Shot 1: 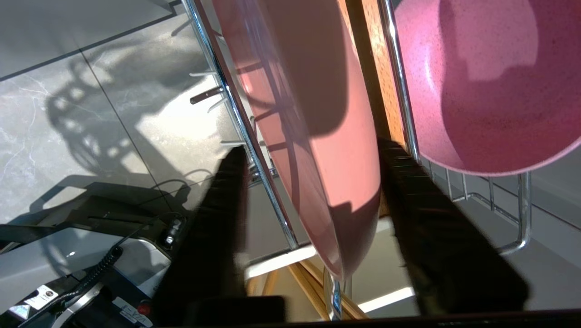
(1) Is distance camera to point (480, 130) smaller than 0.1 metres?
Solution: No
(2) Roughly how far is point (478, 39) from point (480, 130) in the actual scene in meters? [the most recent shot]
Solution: 0.062 metres
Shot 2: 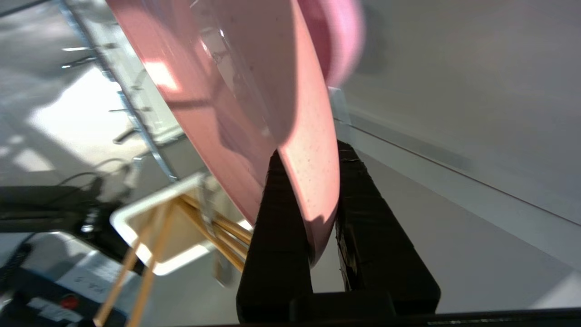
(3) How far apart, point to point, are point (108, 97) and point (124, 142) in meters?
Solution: 0.098 metres
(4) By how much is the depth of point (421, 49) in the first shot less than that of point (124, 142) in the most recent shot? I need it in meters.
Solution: 0.425 metres
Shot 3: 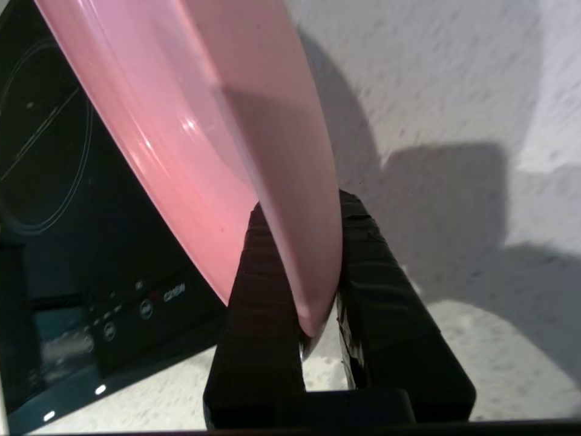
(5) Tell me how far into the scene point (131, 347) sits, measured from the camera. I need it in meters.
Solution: 0.282 metres
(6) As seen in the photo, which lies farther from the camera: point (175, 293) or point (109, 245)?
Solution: Point (109, 245)
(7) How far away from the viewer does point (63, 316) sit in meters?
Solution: 0.335 metres
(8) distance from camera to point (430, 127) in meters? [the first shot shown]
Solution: 0.230 metres
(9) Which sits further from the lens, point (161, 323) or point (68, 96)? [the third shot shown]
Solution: Point (68, 96)
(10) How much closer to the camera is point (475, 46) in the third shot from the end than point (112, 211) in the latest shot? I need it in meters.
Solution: 0.097 metres
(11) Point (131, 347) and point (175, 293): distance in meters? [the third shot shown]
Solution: 0.064 metres
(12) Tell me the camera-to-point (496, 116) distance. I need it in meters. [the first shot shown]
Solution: 0.201 metres
